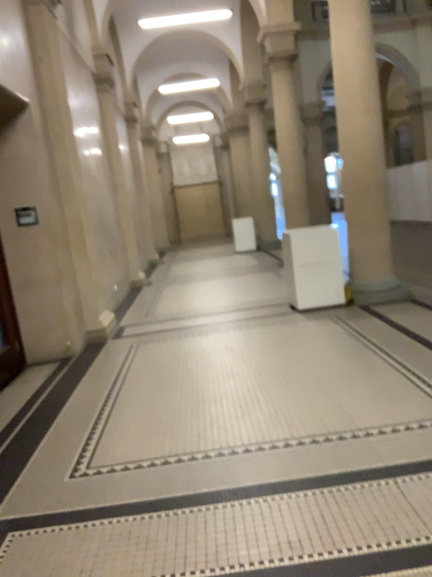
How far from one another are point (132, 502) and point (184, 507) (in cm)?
29

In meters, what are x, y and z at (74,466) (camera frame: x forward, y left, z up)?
(2.93, 0.86, -1.08)

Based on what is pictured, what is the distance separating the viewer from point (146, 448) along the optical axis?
9.98 ft

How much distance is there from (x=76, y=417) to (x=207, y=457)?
1310 millimetres

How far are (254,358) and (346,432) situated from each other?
5.50 feet

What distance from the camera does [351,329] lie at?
500cm

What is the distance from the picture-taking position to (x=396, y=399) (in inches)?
128

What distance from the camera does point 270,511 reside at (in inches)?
89.1

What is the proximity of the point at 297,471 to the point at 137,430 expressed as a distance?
48.3 inches

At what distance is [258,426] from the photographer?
313 centimetres

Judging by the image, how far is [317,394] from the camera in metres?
3.50

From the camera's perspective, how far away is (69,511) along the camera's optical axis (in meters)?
2.47

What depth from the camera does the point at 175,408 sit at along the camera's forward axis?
3615mm

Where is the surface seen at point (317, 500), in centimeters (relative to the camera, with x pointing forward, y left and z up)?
(230, -47, -100)

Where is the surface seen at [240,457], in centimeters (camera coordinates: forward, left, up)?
(278, -14, -97)

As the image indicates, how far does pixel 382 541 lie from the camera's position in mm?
1988
